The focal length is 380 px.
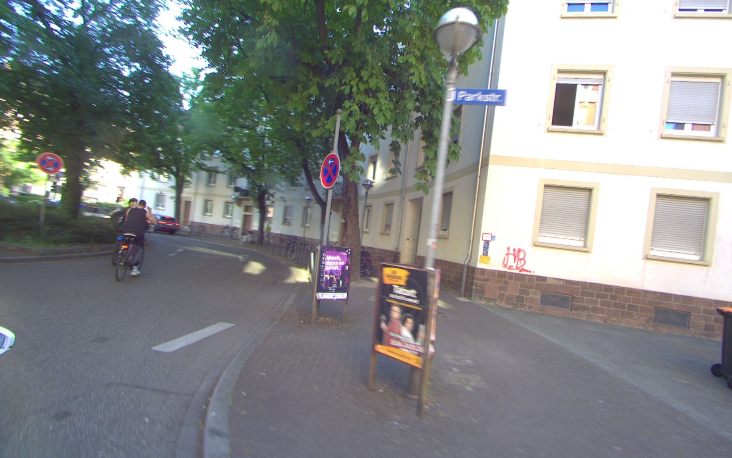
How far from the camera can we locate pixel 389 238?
65.6 feet

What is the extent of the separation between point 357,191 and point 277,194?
17.9 meters

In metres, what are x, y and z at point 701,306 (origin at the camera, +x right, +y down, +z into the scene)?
(8.28, 1.60, 9.33)

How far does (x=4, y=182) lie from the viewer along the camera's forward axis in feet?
173

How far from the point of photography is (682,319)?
9.52 metres

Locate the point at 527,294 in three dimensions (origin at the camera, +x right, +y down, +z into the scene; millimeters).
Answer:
(4341, 1443, 10238)

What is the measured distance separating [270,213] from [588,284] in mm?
25066

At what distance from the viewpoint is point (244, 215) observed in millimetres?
37600

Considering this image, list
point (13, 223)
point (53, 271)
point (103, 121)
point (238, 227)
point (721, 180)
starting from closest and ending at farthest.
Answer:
point (53, 271) → point (721, 180) → point (13, 223) → point (103, 121) → point (238, 227)

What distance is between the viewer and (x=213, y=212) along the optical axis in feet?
130

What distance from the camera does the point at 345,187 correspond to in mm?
12106

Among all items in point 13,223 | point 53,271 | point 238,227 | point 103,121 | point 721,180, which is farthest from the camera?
point 238,227

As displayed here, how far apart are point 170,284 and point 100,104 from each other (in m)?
8.78

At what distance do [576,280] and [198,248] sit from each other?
1781 centimetres

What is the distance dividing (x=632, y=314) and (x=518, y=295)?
2771 millimetres

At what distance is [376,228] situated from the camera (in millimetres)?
21784

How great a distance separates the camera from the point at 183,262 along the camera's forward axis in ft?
41.6

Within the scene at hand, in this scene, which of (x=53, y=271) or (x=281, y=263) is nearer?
(x=53, y=271)

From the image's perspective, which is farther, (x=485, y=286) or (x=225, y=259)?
(x=225, y=259)

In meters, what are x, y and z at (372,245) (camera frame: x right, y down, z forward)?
(0.29, 0.34, 22.06)

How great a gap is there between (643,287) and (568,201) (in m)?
2.79

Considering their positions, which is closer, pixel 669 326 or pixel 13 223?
pixel 669 326

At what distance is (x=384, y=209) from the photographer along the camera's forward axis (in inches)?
833
